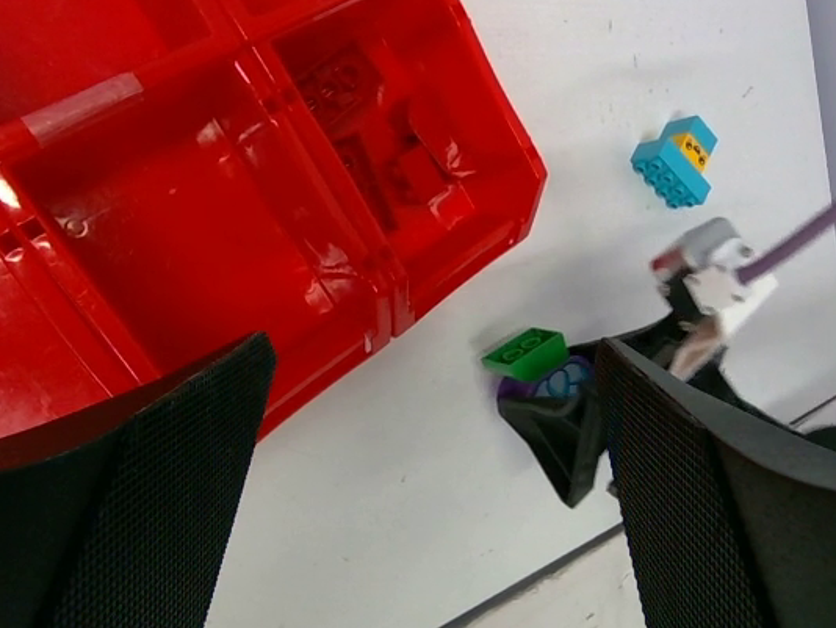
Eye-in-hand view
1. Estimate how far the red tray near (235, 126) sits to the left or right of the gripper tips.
It comes to 11.3 centimeters left.
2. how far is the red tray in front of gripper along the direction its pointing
18.4 centimeters in the pointing direction.
